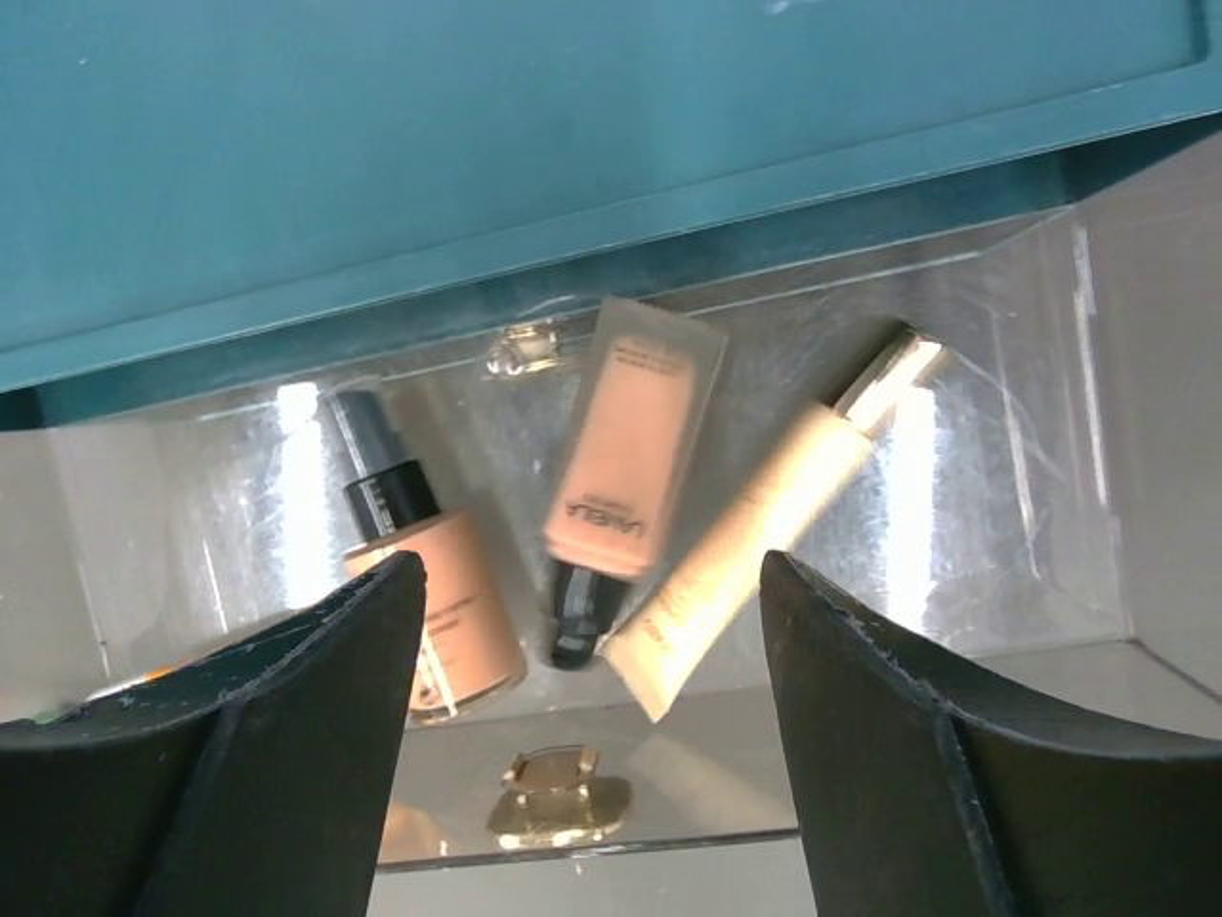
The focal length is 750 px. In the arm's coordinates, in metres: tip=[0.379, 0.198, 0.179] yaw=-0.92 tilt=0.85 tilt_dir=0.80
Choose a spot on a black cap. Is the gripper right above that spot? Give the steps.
Black cap: at (587, 597)
Going straight down, the gripper lands at: (626, 532)
Error right in the picture: about -0.011 m
Error up in the picture: about -0.018 m
Picture right, in the arm's axes = (cos(yaw), sin(yaw)) = (cos(-0.92), sin(-0.92)) = (0.606, -0.796)
Picture up, in the arm's axes = (-sin(yaw), cos(yaw)) = (0.796, 0.606)
Move = error right * picture right + error up * picture up = -0.011 * (0.606, -0.796) + (-0.018) * (0.796, 0.606) = (-0.021, -0.002) m
Target = tip + move = (0.379, 0.198) + (-0.021, -0.002) = (0.358, 0.196) m
Distance to move = sqrt((-0.021)^2 + (-0.002)^2) = 0.021 m
Lined up (within 0.02 m)? 0.021 >= 0.02, so no
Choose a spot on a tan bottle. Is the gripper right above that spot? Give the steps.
Tan bottle: at (646, 383)
Going straight down, the gripper lands at: (626, 532)
Error right in the picture: about 0.004 m
Error up in the picture: about 0.041 m
Picture right, in the arm's axes = (cos(yaw), sin(yaw)) = (cos(-0.92), sin(-0.92)) = (0.606, -0.796)
Picture up, in the arm's axes = (-sin(yaw), cos(yaw)) = (0.796, 0.606)
Move = error right * picture right + error up * picture up = 0.004 * (0.606, -0.796) + 0.041 * (0.796, 0.606) = (0.035, 0.022) m
Target = tip + move = (0.379, 0.198) + (0.035, 0.022) = (0.414, 0.220) m
Distance to move = sqrt(0.035^2 + 0.022^2) = 0.041 m
Lined up (within 0.02 m)? 0.041 >= 0.02, so no
